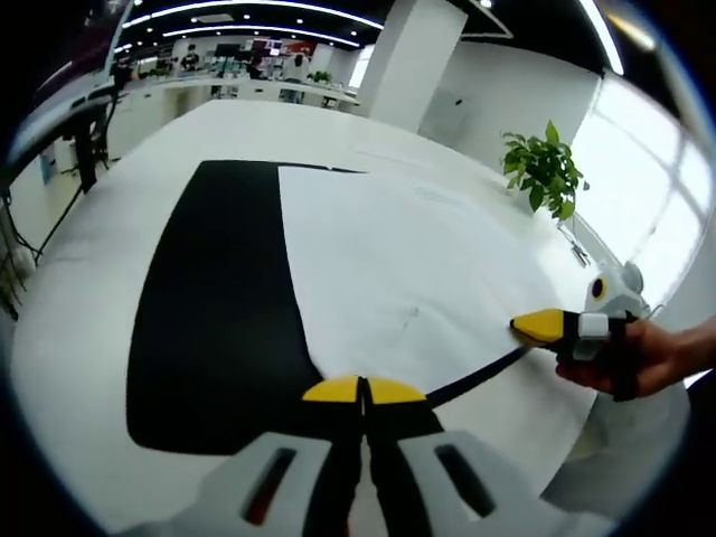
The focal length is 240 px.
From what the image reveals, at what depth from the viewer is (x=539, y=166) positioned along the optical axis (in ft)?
2.012

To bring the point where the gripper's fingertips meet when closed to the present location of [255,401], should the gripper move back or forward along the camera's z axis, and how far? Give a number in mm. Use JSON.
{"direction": "back", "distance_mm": 19}

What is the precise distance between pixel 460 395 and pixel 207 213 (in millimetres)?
254

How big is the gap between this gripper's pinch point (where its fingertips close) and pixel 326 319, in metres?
0.046

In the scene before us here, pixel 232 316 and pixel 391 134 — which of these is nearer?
pixel 232 316

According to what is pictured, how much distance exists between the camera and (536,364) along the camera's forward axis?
0.576ft

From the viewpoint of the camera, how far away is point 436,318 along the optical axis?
0.555 ft

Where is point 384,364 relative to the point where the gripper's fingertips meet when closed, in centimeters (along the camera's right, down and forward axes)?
(1.0, -0.1, 1.6)

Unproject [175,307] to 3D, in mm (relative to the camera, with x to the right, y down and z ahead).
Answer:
(-116, 24, 112)

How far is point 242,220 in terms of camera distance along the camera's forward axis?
7.30 inches

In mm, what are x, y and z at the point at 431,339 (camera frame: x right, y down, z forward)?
(49, 50, 153)

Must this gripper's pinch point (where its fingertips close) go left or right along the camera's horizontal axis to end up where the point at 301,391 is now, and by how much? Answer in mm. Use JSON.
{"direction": "left", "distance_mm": 35}

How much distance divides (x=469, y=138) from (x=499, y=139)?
48.2 centimetres

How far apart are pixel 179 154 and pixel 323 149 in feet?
0.831

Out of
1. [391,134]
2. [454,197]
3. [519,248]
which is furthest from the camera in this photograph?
[391,134]

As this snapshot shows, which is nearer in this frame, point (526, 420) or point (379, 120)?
point (526, 420)

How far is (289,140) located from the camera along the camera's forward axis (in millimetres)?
377

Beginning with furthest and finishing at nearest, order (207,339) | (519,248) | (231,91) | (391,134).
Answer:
(231,91) → (391,134) → (519,248) → (207,339)

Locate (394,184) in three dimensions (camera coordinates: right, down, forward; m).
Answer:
(0.050, -0.126, 0.336)

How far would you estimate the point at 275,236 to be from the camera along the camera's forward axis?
18.5cm

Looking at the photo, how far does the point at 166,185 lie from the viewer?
186 millimetres

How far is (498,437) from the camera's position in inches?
4.46

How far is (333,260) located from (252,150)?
0.843ft

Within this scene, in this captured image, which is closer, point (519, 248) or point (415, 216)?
point (415, 216)

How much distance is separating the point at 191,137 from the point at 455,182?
59.4 cm

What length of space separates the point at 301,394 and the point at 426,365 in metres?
0.080

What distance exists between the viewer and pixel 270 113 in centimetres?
53.6
